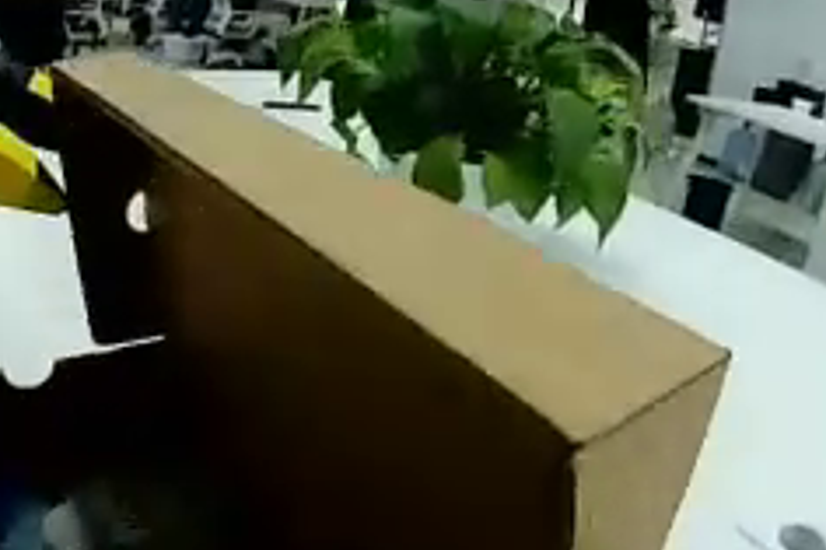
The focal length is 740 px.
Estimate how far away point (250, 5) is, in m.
5.993
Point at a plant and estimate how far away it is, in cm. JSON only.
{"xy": [519, 96], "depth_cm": 62.6}
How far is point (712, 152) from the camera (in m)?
4.385
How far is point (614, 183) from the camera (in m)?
0.653
